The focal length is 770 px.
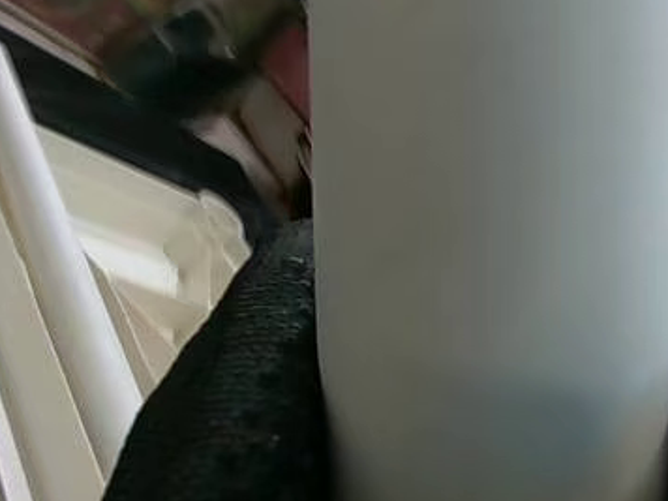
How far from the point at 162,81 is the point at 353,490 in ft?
3.242

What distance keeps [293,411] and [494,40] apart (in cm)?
3.2

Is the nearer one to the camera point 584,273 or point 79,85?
point 584,273

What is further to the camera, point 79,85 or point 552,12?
point 79,85

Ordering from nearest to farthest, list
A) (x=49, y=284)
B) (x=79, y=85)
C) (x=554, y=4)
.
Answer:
(x=554, y=4) < (x=49, y=284) < (x=79, y=85)

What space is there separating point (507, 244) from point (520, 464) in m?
0.017

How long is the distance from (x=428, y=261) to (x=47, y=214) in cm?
48.5

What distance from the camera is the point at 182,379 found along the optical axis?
0.207ft

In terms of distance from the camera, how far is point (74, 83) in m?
0.845

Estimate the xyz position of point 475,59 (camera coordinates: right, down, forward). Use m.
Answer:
(0.010, -0.014, 0.053)

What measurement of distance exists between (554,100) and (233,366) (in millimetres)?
32

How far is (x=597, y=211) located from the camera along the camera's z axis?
5.4 centimetres

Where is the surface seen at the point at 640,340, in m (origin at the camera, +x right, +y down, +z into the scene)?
(0.024, 0.007, 0.058)

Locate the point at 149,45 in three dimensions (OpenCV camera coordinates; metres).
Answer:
(-0.229, -0.256, 0.955)

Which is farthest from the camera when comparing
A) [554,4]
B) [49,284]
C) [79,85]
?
[79,85]

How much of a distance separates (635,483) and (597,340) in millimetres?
13

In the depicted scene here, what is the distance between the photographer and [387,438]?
6.1cm

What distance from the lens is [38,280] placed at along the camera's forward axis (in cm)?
47.7

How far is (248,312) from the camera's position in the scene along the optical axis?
0.220 ft

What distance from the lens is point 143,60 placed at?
3.165ft

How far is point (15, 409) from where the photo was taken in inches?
15.72

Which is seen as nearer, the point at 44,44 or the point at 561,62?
the point at 561,62

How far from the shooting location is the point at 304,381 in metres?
0.063
